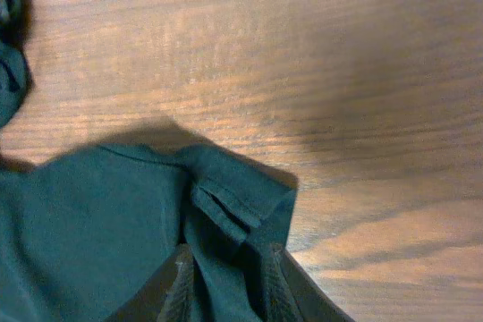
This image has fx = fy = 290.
The Euclidean distance from the gripper fingertips to the fabric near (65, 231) is 17.3 centimetres.
